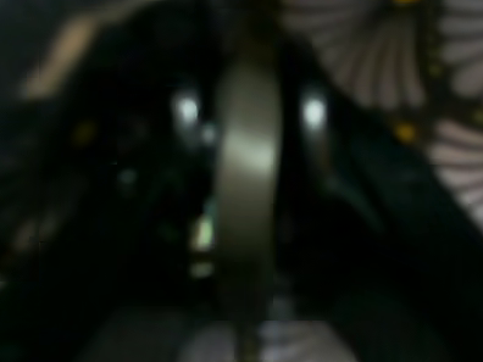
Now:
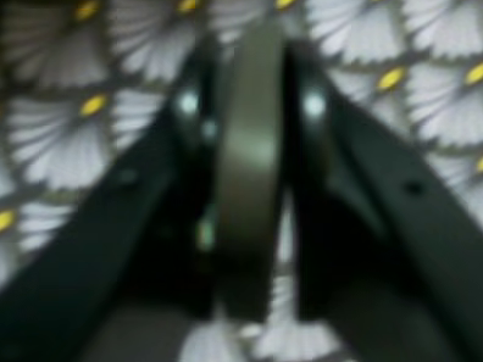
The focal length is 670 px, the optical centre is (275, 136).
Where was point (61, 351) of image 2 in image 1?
on the gripper
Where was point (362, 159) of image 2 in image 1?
on the gripper
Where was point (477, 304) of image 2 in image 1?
on the gripper
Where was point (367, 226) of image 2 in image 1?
on the gripper
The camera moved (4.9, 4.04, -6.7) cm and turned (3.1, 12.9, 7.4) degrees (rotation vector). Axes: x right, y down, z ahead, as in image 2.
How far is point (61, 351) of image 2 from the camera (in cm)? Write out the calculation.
In image 1: it moves with the camera, so can't triangulate
Estimated depth ≈ 5.8 cm
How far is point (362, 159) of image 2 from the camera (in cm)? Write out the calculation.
In image 1: it moves with the camera, so can't triangulate
Estimated depth ≈ 8.7 cm
